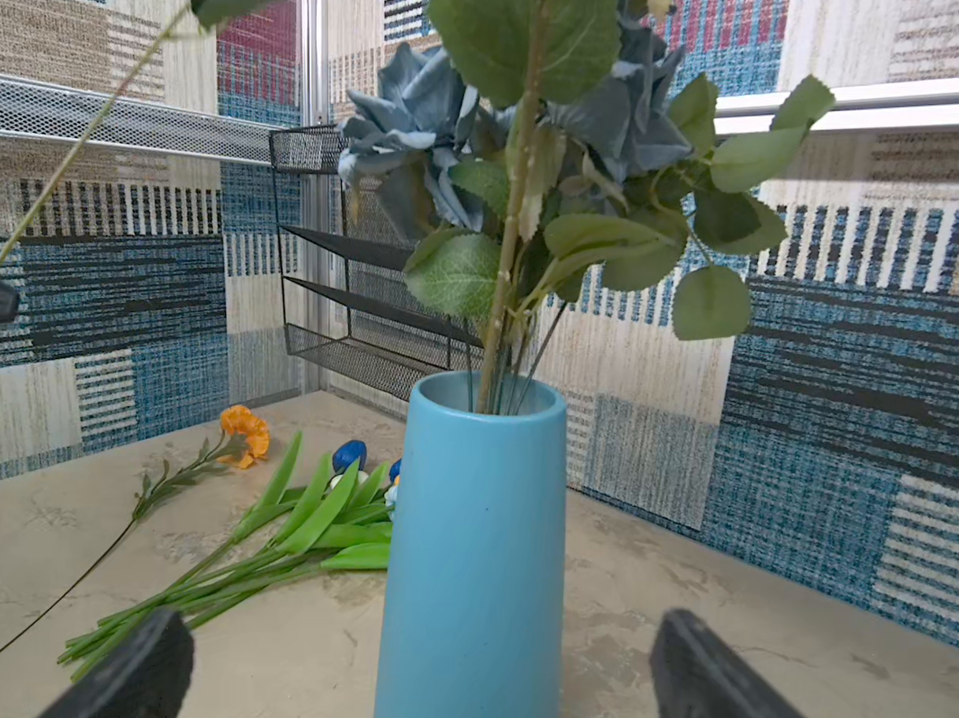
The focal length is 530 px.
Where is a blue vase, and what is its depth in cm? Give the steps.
Pixel: (469, 659)
Opposite edges: (386, 595), (562, 602)
Span in pixels = √((562 - 386)² + (602 - 595)²) = 176 px
True span ≈ 8.1 cm
Depth = focal length × true span / span in pixels = 530 × 8.1 / 176 = 24.4 cm
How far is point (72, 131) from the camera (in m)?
0.604
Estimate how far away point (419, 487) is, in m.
0.232
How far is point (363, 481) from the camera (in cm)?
53.8
